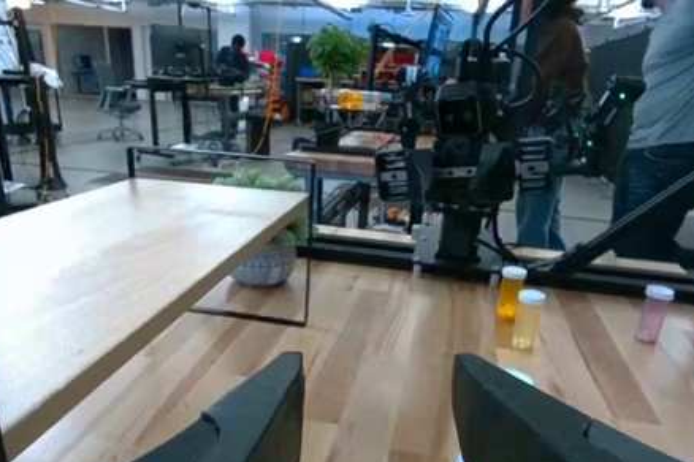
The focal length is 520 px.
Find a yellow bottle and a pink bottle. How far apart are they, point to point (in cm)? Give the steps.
Yellow bottle: pixel (515, 276), depth ~ 58.9 cm
Pink bottle: pixel (659, 295), depth ~ 55.6 cm
Difference in the image plane ~ 14.9 cm
Depth difference = 58.9 - 55.6 = 3.3 cm
Distance = sqrt(difference in the image plane**2 + depth difference**2) = sqrt(14.9**2 + 3.3**2) = 15.3 cm
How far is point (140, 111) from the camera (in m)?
4.37
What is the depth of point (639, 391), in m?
0.48
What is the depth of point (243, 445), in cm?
6.5
